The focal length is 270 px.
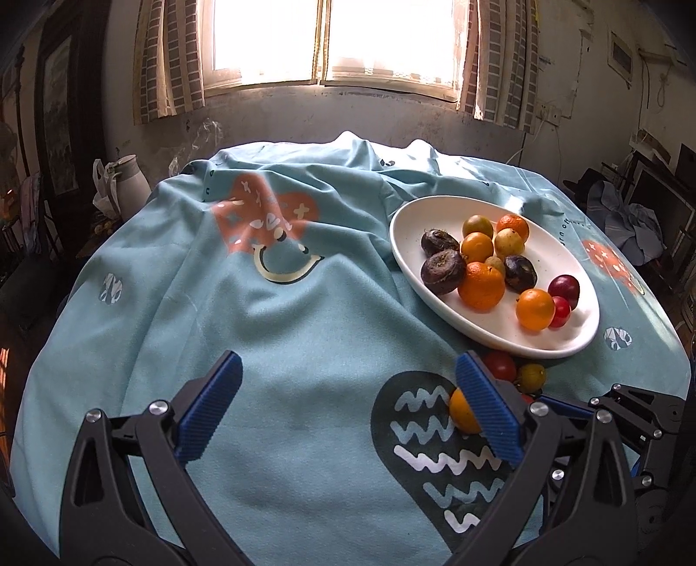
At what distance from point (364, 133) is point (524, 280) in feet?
3.062

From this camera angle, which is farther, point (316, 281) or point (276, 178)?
point (276, 178)

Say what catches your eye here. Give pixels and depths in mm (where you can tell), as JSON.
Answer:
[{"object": "wrinkled blue cloth", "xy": [305, 305], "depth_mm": 220}, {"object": "greenish citrus", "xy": [532, 378], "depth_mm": 152}, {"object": "red tomato", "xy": [500, 366], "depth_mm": 159}, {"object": "white jug", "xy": [131, 183], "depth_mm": 599}, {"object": "white oval plate", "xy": [409, 227], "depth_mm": 291}, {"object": "orange citrus", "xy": [463, 412]}]

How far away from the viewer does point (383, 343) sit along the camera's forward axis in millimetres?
191

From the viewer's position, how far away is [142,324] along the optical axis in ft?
0.570

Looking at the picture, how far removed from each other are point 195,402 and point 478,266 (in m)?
0.220

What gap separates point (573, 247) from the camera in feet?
1.034

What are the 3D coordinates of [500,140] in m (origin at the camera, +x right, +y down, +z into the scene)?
(0.670, -0.597, 0.932)

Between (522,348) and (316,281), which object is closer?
(522,348)

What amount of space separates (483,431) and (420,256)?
0.688 ft

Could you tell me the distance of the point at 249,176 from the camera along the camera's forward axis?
0.963 ft

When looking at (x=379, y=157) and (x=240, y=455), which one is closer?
(x=240, y=455)

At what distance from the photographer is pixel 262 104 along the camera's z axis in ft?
2.808

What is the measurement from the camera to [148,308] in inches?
7.22

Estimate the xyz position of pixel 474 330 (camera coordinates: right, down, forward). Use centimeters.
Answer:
(8.7, 3.7, 16.7)

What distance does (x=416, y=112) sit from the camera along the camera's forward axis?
0.891 meters

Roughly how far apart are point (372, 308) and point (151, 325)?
0.616ft

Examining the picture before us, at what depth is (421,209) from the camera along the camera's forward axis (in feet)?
1.018
